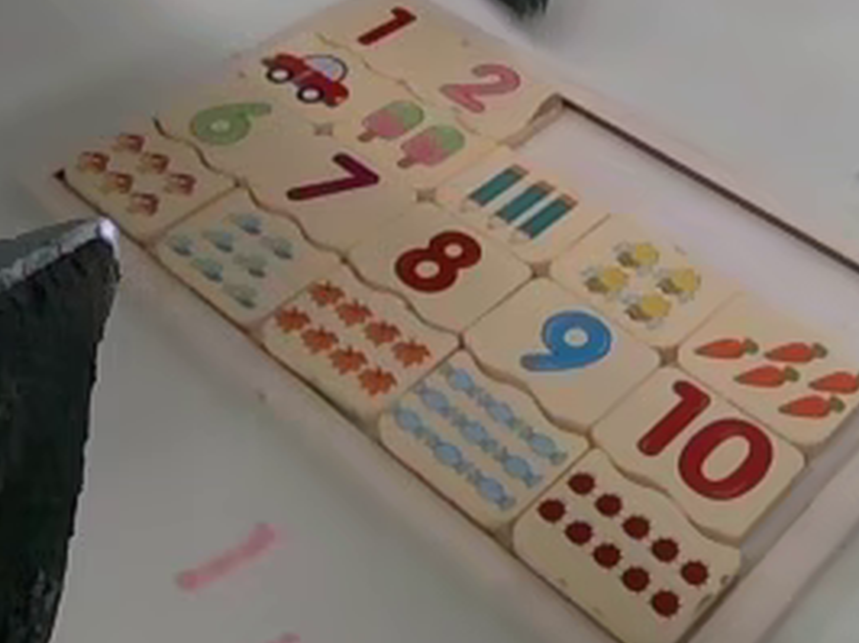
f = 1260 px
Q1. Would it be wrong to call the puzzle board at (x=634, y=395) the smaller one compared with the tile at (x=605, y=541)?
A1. yes

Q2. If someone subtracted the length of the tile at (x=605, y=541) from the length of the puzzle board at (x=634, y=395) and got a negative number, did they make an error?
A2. yes

